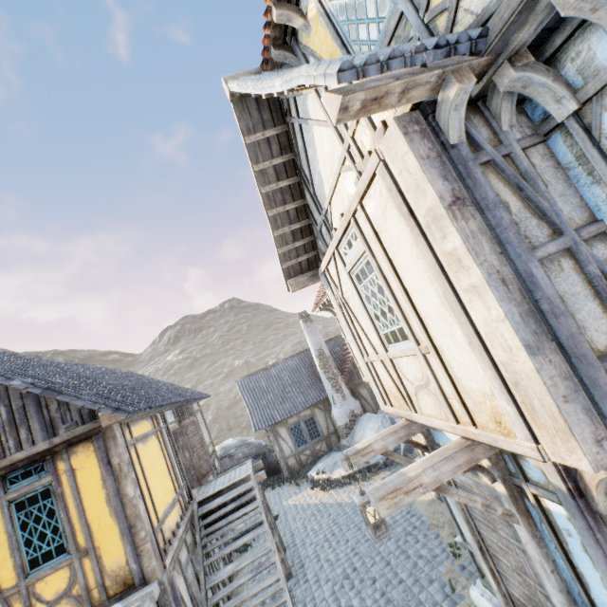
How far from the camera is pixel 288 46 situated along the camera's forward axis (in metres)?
4.55

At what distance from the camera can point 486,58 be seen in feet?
7.34

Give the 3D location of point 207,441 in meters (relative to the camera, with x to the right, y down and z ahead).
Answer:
(-4.76, 6.82, 15.00)

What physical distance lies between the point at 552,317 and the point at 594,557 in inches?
84.6

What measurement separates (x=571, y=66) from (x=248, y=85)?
3.39 meters

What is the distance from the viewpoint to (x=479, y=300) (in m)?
2.42

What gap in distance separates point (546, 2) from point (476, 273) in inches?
69.0

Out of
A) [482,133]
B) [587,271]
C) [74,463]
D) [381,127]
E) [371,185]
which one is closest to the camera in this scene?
[587,271]

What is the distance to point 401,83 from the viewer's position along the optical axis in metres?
2.12

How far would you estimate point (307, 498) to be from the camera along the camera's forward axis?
13.2 m

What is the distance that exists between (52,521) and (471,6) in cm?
890

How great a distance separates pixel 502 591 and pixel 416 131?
239 inches

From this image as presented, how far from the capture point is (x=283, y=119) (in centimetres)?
532

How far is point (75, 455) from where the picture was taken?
5.71 metres

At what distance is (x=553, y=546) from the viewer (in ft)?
9.95

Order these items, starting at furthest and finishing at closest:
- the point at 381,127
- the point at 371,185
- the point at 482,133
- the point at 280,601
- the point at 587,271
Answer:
the point at 280,601 > the point at 371,185 > the point at 381,127 > the point at 482,133 > the point at 587,271

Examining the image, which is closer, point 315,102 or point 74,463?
point 315,102

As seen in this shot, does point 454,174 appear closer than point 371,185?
Yes

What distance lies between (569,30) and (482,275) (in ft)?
6.10

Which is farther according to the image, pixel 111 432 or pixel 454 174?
pixel 111 432

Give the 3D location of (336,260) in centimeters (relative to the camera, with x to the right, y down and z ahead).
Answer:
(55, -73, 512)

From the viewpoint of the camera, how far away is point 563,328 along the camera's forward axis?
85.5 inches

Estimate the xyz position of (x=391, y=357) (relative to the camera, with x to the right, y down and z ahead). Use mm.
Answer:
(1283, 783, 4438)
